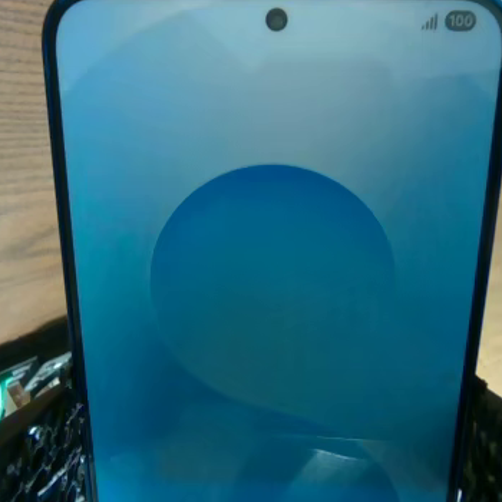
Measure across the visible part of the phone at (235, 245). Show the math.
Real size ≈ 7.3 cm
Edge pixels: (62, 245), (490, 247)
Size in pixels = √((490 − 62)² + (247 − 245)²) = 428 px
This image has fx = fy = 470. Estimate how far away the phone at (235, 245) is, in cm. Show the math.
Depth = focal length × real size / size in pixels = 470 × 7.3 / 428 = 8.0 cm
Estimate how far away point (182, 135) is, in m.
0.076
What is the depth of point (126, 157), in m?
0.076
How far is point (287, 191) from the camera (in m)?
0.078
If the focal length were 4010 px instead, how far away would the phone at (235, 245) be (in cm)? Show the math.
Depth = focal length × real size / size in pixels = 4010 × 7.3 / 428 = 68.4 cm
